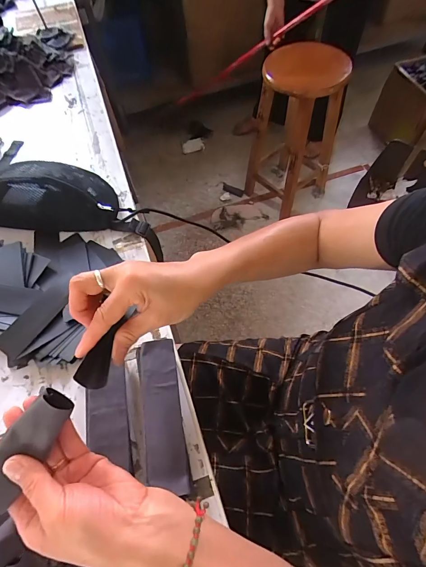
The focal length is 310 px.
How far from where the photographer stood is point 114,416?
1.285 feet

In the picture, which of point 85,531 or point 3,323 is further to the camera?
point 3,323

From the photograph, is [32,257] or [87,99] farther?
[87,99]

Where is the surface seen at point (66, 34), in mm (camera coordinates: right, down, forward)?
(-419, -711, 890)

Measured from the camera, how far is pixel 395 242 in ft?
1.032

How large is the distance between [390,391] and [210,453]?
38.7 centimetres

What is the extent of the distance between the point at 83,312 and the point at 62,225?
0.352 meters

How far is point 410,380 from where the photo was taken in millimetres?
238

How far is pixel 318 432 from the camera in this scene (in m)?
0.325

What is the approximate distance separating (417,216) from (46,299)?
0.498m

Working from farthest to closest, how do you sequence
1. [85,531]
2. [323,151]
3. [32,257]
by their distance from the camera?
[323,151]
[32,257]
[85,531]

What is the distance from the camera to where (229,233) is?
57.27 inches

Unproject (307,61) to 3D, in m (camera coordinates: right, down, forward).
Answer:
(0.307, -0.721, 1.015)

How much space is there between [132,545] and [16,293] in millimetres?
402

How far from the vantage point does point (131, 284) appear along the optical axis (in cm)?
27.3

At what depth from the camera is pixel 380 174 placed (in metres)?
1.467

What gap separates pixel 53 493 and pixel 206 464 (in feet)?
0.646

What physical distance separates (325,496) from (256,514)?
0.499ft

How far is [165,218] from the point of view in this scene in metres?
1.528

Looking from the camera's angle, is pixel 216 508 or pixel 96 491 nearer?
pixel 96 491

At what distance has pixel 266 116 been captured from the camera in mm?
1208

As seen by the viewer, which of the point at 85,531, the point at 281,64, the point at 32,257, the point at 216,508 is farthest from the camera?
the point at 281,64

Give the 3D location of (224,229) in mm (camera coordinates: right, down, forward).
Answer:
(52, -252, 1457)
